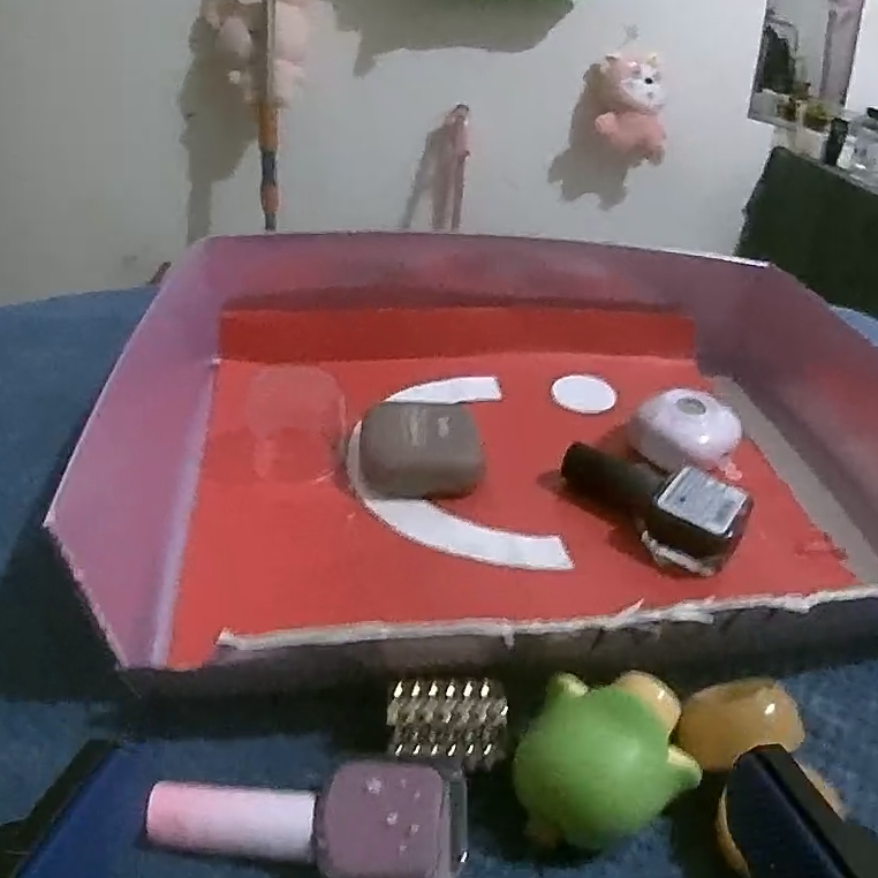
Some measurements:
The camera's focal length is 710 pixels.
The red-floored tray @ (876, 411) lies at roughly 29 centimetres from the camera.
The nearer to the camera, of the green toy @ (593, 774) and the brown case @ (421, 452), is the green toy.
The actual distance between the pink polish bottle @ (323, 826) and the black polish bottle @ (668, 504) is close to 17 centimetres.
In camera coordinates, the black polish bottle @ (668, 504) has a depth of 25 centimetres.
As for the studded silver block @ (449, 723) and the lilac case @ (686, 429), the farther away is the lilac case.
